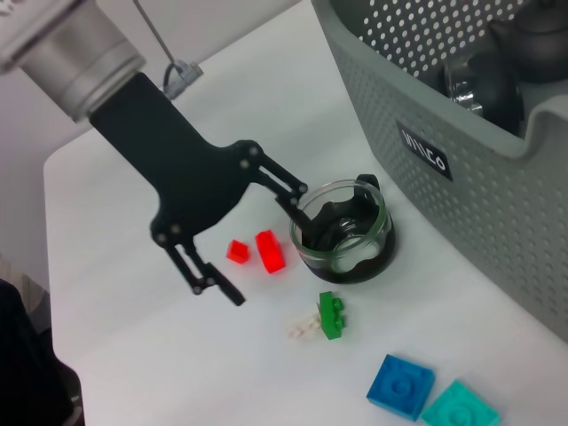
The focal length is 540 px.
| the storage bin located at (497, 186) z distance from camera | 264 millimeters |
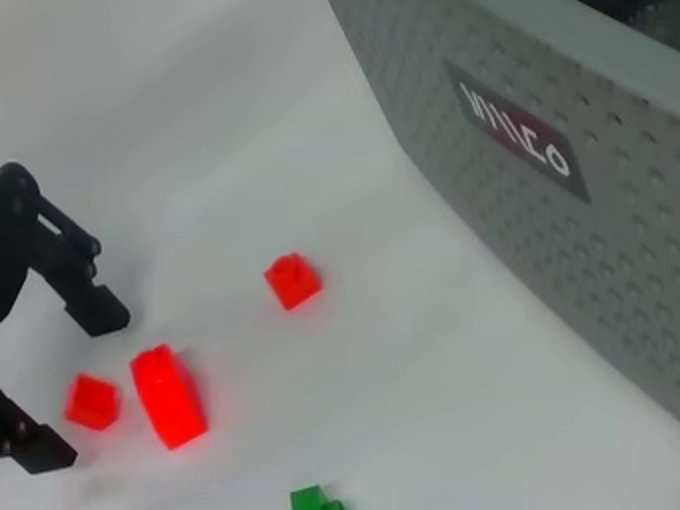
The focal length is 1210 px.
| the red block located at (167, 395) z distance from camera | 411 millimeters |
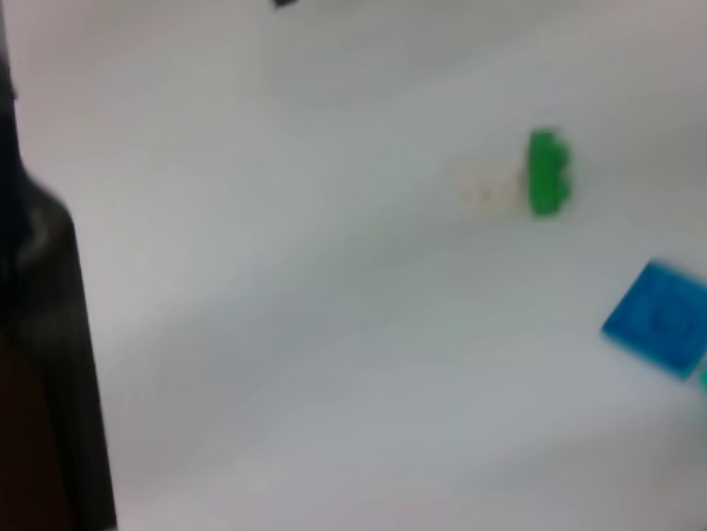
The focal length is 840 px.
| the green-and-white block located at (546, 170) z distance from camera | 332 millimeters |
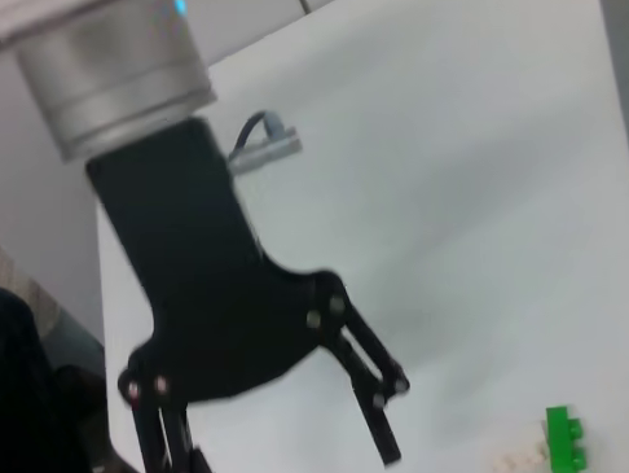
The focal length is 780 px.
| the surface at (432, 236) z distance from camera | 481 millimeters |
